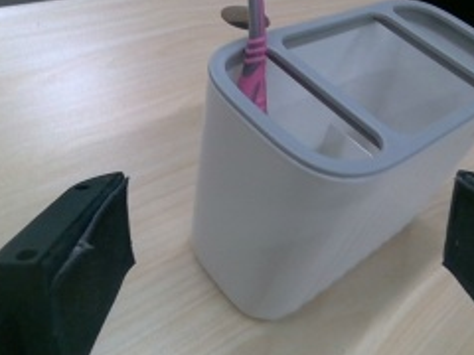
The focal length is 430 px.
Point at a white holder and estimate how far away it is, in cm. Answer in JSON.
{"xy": [342, 178], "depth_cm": 12.7}
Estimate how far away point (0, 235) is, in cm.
21.3
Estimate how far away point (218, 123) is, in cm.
15.3
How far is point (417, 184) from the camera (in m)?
0.184
